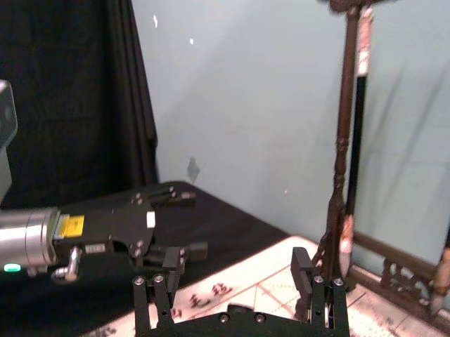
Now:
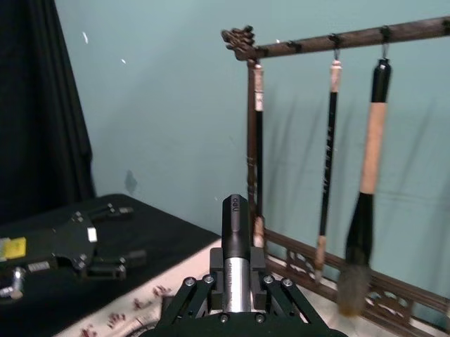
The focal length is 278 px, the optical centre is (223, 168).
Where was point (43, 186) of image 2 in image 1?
[112, 169]
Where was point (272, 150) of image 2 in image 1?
[363, 135]
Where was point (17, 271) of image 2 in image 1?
[74, 251]
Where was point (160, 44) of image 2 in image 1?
[231, 18]
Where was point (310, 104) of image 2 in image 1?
[426, 73]
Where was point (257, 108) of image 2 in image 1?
[360, 72]
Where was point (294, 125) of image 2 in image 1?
[398, 102]
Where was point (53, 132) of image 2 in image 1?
[122, 117]
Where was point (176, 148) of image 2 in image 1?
[243, 133]
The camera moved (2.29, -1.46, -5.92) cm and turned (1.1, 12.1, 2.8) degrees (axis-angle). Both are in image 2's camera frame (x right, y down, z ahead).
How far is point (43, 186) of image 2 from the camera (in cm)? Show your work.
Match in image 1: (112, 169)
Lens distortion: small
With the camera's turn undone = (112, 169) rotated by (-1.1, -12.1, -2.8) degrees = (37, 182)
Shift in x = 37 − 43 = -6 px, too small to triangulate
Depth by eye ≈ 86.7 cm
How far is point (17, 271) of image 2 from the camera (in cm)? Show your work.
Match in image 1: (74, 251)
Lens distortion: small
With the camera's turn undone = (74, 251) rotated by (-1.1, -12.1, -2.8) degrees = (-9, 280)
Shift in x = -9 − 17 = -26 px
Pixels from centre = -9 − 223 = -232 px
Depth = (focal length × move right − pixels from centre × move ahead) ÷ shift = (278 × 2.29 − (-232) × (-5.92)) ÷ (-26) = (636.62 − 1373.44) ÷ (-26) = -736.82 ÷ (-26) = 28.3 cm
